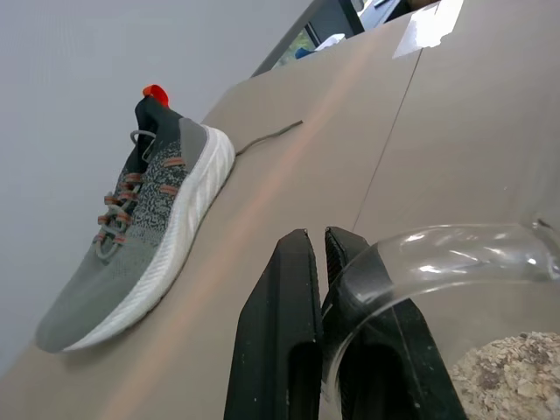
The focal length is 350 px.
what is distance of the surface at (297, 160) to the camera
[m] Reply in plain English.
Seen from the camera, the surface at (297, 160) lies at a depth of 0.327 m.
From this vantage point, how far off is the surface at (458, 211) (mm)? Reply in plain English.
Relative to the camera, the surface at (458, 211) sits at a depth of 193 mm.
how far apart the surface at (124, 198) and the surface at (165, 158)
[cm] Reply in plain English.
The direct distance between the surface at (124, 198) and the surface at (165, 158) works out to 5.4 cm.
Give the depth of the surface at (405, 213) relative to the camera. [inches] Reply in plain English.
Relative to the camera, the surface at (405, 213) sits at a depth of 8.4 in.
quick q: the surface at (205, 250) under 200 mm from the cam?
No
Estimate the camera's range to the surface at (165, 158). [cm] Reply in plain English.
The surface at (165, 158) is at a depth of 33.5 cm.
